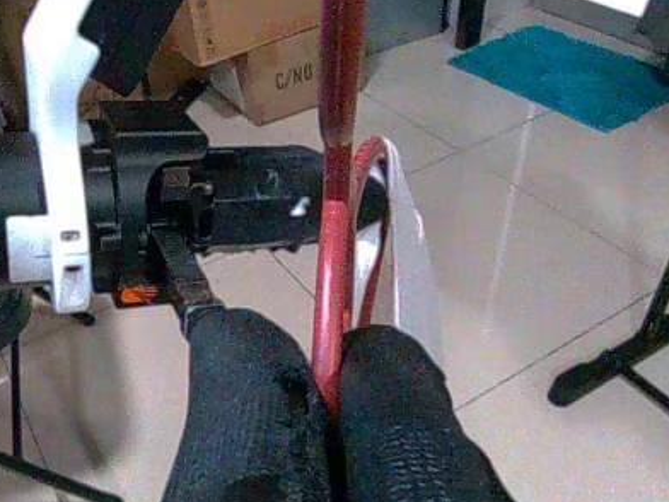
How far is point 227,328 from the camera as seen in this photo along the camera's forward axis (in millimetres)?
85

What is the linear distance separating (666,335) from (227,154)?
1.041 metres

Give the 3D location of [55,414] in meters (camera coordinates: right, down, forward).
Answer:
(-0.470, 0.276, 1.098)

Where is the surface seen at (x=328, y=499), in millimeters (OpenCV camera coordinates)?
(-1, 23, 62)

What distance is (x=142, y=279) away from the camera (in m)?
0.215

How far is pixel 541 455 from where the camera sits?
97.5 centimetres

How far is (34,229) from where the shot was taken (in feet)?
0.628

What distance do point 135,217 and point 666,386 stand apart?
3.405 ft

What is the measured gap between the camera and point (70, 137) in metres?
0.190

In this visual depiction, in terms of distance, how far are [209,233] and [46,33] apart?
0.076 m

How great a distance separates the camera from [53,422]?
42.67 inches

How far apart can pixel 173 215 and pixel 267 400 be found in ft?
0.501

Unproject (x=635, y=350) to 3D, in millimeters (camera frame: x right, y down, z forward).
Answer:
(447, 151, 1061)

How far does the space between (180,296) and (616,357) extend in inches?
39.24

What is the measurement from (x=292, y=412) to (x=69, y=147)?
0.487 feet

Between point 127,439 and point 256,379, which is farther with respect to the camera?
point 127,439

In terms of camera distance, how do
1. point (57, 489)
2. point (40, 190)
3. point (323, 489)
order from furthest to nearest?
point (57, 489), point (40, 190), point (323, 489)

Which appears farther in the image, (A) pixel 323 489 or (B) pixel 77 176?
(B) pixel 77 176

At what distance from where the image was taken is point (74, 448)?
41.28 inches

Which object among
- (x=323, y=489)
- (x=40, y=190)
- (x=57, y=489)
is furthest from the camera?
(x=57, y=489)

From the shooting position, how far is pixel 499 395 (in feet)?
3.424

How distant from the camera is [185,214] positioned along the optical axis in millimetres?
213

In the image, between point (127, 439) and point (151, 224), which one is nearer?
point (151, 224)
